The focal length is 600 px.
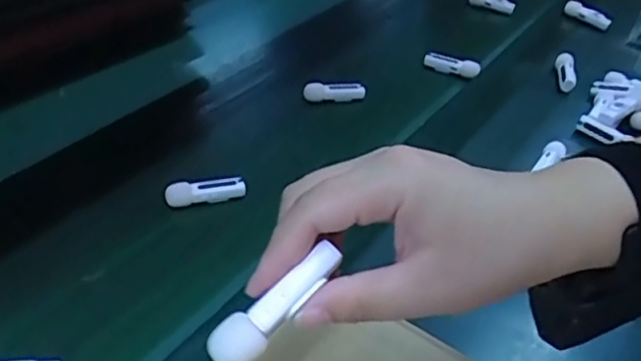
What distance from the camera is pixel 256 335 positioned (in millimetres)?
239

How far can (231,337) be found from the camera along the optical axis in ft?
0.785

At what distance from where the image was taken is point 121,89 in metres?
0.898

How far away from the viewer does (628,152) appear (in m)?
0.261

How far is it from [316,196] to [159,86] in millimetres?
712

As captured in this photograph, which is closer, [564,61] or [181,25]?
[564,61]

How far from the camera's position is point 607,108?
636mm

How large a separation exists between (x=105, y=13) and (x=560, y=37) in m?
0.629

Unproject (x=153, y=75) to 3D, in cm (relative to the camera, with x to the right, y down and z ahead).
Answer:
(-24.7, -15.5, 89.0)

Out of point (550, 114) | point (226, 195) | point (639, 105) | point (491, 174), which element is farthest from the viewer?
point (550, 114)

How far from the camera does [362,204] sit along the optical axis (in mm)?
236

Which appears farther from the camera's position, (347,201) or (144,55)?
(144,55)

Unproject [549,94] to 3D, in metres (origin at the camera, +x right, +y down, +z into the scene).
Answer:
(0.257, -0.096, 0.677)

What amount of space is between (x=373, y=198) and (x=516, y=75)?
1.704 ft

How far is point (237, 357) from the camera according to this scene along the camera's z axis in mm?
238

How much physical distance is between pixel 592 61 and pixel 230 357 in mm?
727

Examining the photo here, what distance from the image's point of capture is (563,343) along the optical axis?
0.958 ft

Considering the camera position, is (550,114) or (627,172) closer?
(627,172)

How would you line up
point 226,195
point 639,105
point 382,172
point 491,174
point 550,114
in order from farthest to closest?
point 550,114 > point 639,105 > point 226,195 > point 491,174 > point 382,172

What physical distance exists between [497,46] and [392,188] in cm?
80.3

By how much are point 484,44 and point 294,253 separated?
0.818m

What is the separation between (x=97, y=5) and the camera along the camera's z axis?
2.729 feet

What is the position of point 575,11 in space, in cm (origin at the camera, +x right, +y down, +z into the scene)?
(34.4, -22.7, 81.2)
